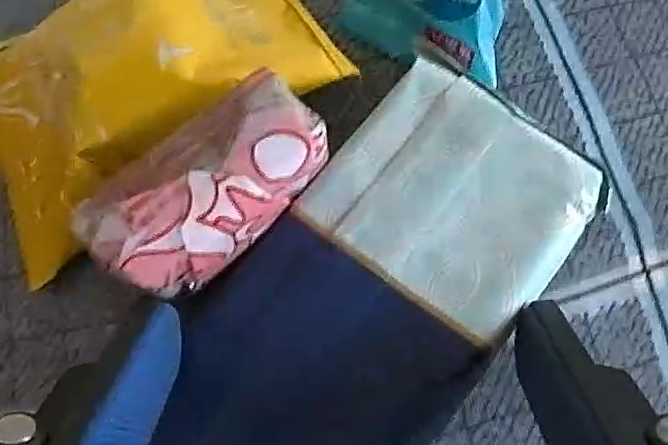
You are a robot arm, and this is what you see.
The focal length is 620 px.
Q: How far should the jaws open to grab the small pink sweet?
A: 26 millimetres.
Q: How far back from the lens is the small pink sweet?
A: 110 millimetres.
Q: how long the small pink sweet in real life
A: 49 millimetres.
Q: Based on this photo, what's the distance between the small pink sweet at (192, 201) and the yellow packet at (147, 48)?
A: 48 millimetres.
